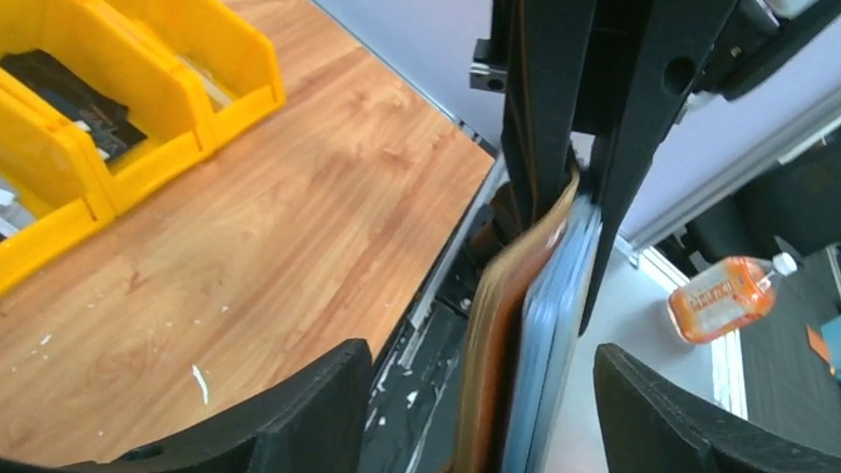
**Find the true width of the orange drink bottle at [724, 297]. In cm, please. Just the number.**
10.5

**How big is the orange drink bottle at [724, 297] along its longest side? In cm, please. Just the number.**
20.4

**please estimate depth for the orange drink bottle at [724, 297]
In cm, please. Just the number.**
84.2

